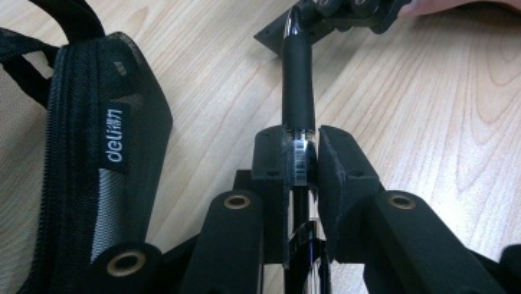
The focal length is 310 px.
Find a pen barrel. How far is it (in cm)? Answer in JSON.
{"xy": [298, 97], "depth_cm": 11.0}
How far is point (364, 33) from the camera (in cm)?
20.1
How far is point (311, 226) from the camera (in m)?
0.09
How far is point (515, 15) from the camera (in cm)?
20.7
